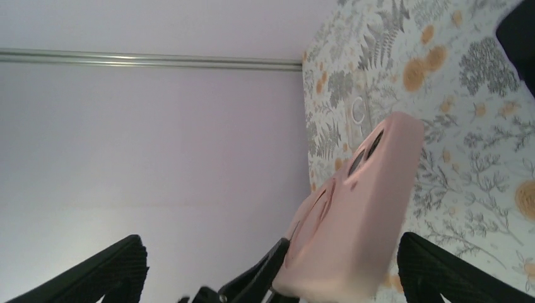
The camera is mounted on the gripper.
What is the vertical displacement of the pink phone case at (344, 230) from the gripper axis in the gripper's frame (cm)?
Up by 0.8 cm.
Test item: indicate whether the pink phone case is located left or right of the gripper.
Right.
